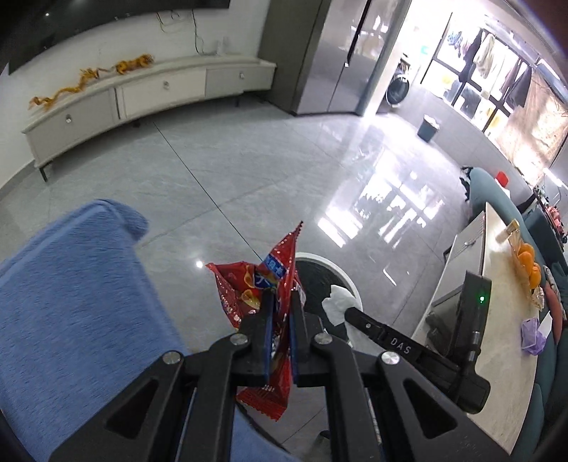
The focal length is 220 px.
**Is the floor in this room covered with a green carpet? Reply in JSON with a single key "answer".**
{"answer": "no"}

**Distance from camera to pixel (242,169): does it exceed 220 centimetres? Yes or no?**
no

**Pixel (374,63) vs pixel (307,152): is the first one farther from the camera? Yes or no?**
yes

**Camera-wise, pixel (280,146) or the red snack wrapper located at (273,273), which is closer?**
the red snack wrapper located at (273,273)

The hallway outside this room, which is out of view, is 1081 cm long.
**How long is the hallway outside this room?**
The hallway is 1081 cm long.

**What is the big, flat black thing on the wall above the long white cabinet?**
It looks like a television screen.

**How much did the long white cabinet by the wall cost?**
Can't tell from the photo.

